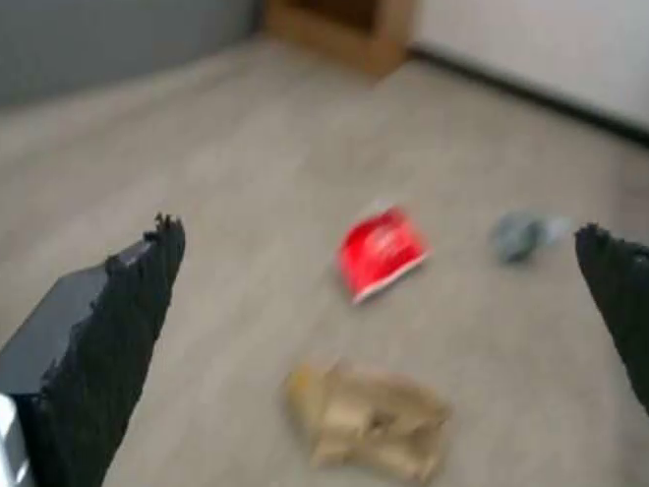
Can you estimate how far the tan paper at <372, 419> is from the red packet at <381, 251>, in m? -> 0.260 m
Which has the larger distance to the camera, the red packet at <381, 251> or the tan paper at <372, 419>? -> the red packet
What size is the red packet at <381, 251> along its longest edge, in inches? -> 5.9 in
